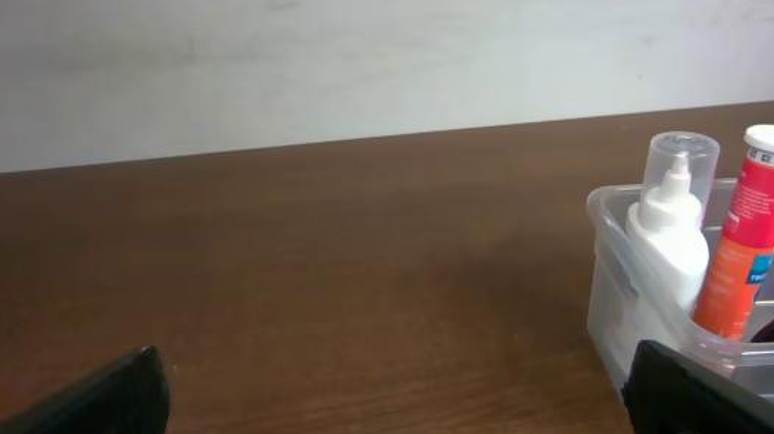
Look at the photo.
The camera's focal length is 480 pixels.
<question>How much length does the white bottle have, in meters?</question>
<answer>0.065 meters, roughly.</answer>
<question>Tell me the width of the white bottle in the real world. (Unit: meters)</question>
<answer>Around 0.032 meters across.</answer>
